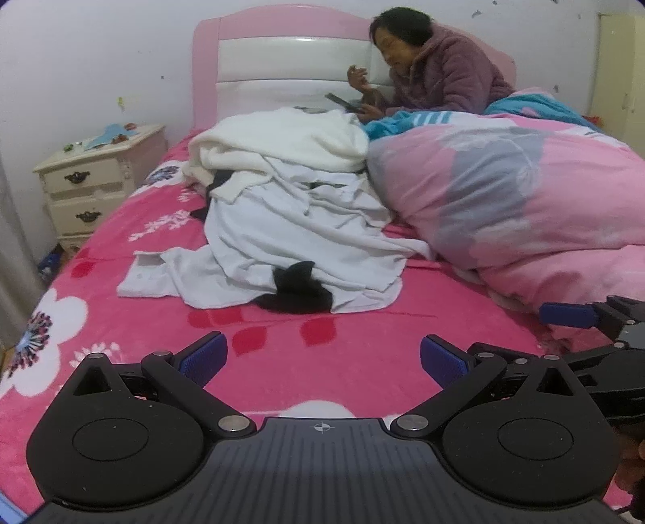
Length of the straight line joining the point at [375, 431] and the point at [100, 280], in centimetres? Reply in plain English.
Close to 58.4 cm.
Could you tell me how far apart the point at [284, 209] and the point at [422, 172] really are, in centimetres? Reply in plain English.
It's about 23.3 cm.
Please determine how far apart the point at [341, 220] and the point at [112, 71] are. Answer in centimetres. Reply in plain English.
That's roughly 138.9 cm.
